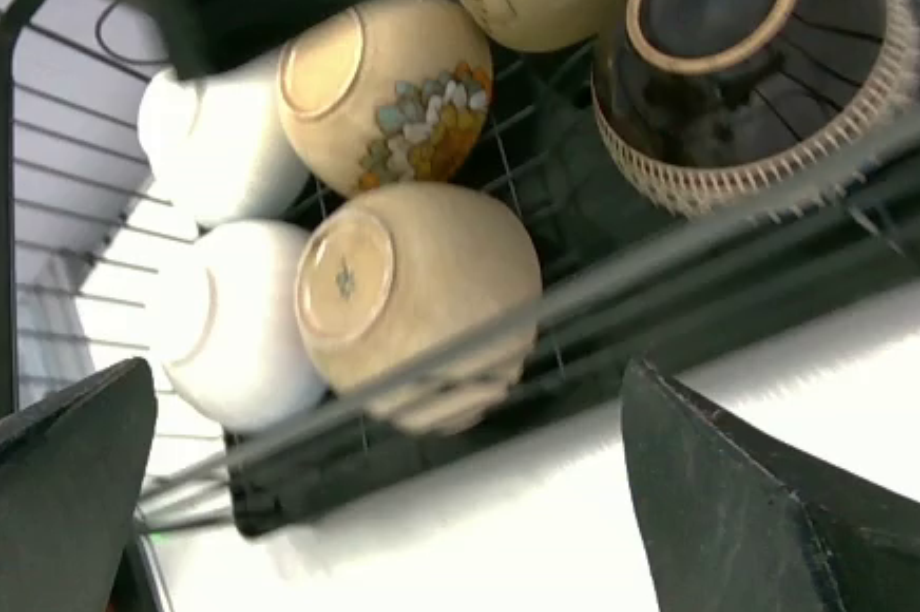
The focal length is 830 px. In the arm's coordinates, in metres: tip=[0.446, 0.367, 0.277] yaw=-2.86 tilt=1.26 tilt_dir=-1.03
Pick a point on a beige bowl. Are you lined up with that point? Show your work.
Beige bowl: at (418, 262)
Spot straight below the gripper: (797, 460)
Error right in the image ≈ -0.104 m
Error up in the image ≈ 0.077 m
Image right, in the arm's axes = (cos(yaw), sin(yaw)) = (cos(-2.86), sin(-2.86)) = (-0.961, -0.278)
Image up, in the arm's axes = (-sin(yaw), cos(yaw)) = (0.278, -0.961)
Move = error right · image right + error up · image up = -0.104 · (-0.961, -0.278) + 0.077 · (0.278, -0.961) = (0.121, -0.045) m
New position = tip + move = (0.446, 0.367) + (0.121, -0.045) = (0.567, 0.322) m
Length of the move = √(0.121² + (-0.045)²) = 0.129 m
Lined up (within 0.02 m)? 0.129 ≥ 0.02, so no
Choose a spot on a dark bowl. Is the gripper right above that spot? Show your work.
Dark bowl: at (764, 45)
Spot straight below the gripper: (797, 460)
Error right in the image ≈ 0.039 m, after correcting for the viewing angle (in raw pixels, the point is left of the landing spot)
Error up in the image ≈ 0.118 m
Image right, in the arm's axes = (cos(yaw), sin(yaw)) = (cos(-2.86), sin(-2.86)) = (-0.961, -0.278)
Image up, in the arm's axes = (-sin(yaw), cos(yaw)) = (0.278, -0.961)
Move = error right · image right + error up · image up = 0.039 · (-0.961, -0.278) + 0.118 · (0.278, -0.961) = (-0.005, -0.124) m
New position = tip + move = (0.446, 0.367) + (-0.005, -0.124) = (0.441, 0.243) m
Length of the move = √((-0.005)² + (-0.124)²) = 0.124 m
Lined up (within 0.02 m)? 0.124 ≥ 0.02, so no
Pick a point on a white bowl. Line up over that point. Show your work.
White bowl: at (224, 340)
Spot straight below the gripper: (797, 460)
Error right in the image ≈ -0.229 m
Error up in the image ≈ 0.062 m
Image right, in the arm's axes = (cos(yaw), sin(yaw)) = (cos(-2.86), sin(-2.86)) = (-0.961, -0.278)
Image up, in the arm's axes = (-sin(yaw), cos(yaw)) = (0.278, -0.961)
Move = error right · image right + error up · image up = -0.229 · (-0.961, -0.278) + 0.062 · (0.278, -0.961) = (0.237, 0.004) m
New position = tip + move = (0.446, 0.367) + (0.237, 0.004) = (0.683, 0.371) m
Length of the move = √(0.237² + 0.004²) = 0.237 m
Lined up to begin with (within 0.02 m)? 0.237 ≥ 0.02, so no
